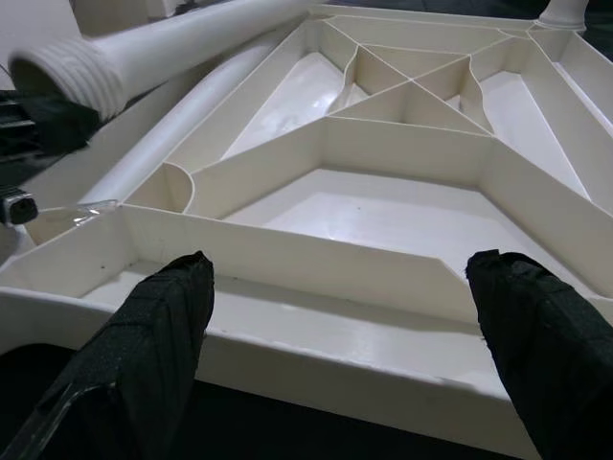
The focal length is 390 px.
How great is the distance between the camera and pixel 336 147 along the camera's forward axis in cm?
24.3

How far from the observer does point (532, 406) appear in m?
0.075

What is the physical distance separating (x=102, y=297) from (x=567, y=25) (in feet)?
1.652

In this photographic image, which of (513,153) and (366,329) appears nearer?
(366,329)

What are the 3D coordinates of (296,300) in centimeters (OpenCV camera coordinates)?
(-0.5, 3.1, 16.4)

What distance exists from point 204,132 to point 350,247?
12.9 centimetres

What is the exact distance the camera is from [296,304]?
0.531ft

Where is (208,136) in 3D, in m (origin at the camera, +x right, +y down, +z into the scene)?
(-0.061, -0.055, 0.236)

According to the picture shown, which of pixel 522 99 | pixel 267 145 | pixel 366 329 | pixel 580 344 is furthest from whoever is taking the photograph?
pixel 522 99

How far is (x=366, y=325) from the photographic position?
154mm

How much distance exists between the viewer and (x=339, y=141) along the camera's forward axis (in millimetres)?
241

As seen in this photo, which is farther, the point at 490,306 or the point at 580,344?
the point at 490,306

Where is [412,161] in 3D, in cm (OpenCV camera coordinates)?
(6.3, -4.0, 24.0)

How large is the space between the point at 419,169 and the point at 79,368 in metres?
0.217

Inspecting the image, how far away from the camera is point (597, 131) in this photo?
0.257m

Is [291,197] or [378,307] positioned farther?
[291,197]

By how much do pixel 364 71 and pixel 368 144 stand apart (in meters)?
0.149

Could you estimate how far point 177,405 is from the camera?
0.076 metres

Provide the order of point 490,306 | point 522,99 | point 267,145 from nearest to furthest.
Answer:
point 490,306
point 267,145
point 522,99

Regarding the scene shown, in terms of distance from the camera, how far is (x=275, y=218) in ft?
0.678

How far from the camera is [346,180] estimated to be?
0.237 metres

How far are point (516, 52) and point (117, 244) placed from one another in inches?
16.61

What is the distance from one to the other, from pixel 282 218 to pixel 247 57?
196 millimetres
